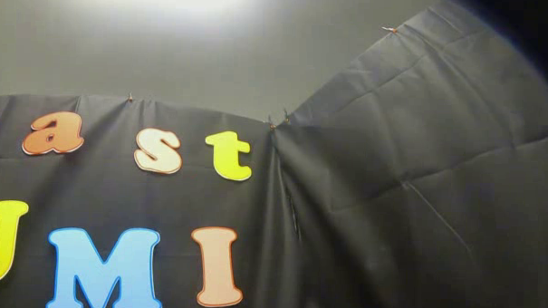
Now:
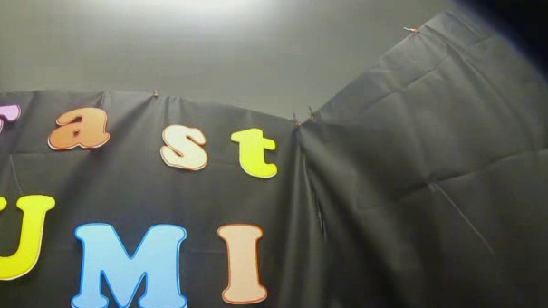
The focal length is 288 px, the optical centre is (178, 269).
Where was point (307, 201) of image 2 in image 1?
[281, 203]
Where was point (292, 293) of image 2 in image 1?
[268, 295]
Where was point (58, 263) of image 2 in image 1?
[32, 268]
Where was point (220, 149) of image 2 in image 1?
[194, 152]
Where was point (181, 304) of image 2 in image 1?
out of view
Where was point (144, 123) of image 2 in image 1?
[118, 127]
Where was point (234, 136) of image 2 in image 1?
[208, 139]
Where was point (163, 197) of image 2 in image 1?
[137, 200]
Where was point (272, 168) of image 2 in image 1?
[246, 171]
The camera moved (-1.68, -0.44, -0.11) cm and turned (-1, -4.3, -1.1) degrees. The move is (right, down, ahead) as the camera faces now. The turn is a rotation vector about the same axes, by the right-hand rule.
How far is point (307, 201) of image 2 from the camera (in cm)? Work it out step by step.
In image 1: (281, 203)
Lens distortion: too large to triangulate
Depth by eye: about 103.4 cm
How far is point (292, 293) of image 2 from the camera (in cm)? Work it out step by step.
In image 1: (268, 295)
Lens distortion: too large to triangulate
Depth by eye: about 96.6 cm
